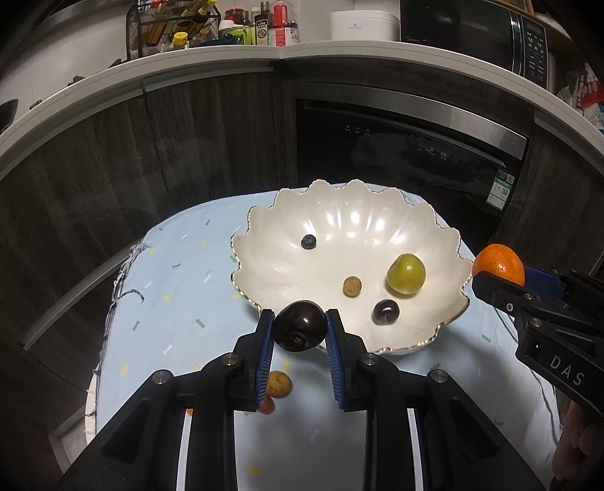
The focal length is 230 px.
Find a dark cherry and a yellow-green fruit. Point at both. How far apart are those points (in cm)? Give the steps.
Dark cherry: at (301, 326), depth ~ 10.3 cm
Yellow-green fruit: at (406, 277), depth ~ 24.0 cm
Gap in the image plane ~ 12.0 cm
Depth gap = 24.0 - 10.3 = 13.7 cm
Straight-line distance = sqrt(gap in the image plane**2 + depth gap**2) = sqrt(12.0**2 + 13.7**2) = 18.2 cm
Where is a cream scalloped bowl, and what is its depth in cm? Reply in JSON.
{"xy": [361, 229], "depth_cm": 34.9}
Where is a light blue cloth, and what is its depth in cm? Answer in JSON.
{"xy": [191, 317], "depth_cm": 25.4}
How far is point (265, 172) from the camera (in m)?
0.672
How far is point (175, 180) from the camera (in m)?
0.462
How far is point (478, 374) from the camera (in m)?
0.177
